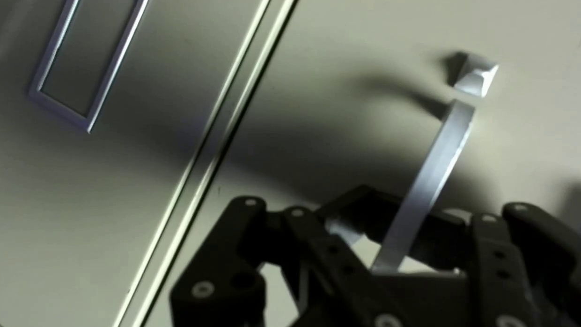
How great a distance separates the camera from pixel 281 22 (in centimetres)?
18.7

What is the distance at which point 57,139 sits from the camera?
0.225 m

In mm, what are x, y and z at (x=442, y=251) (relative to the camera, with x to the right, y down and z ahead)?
(58, 34, 131)

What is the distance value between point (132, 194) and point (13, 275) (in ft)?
0.356

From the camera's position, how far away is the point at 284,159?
7.15 inches

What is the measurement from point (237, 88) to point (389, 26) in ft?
0.280

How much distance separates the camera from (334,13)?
17.8 cm

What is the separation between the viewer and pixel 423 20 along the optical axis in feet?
0.539

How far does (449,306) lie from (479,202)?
86 millimetres

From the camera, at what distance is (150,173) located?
203 mm

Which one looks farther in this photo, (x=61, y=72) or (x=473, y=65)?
(x=61, y=72)

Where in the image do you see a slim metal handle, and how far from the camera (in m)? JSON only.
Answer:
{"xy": [430, 169], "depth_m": 0.125}

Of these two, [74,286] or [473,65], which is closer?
[473,65]

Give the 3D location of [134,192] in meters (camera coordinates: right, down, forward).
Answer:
(-0.093, 0.017, 0.205)

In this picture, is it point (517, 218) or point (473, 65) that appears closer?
point (517, 218)

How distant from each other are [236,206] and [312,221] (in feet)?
0.096

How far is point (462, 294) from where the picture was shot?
0.087m

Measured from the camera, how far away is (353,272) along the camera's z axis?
0.276 ft
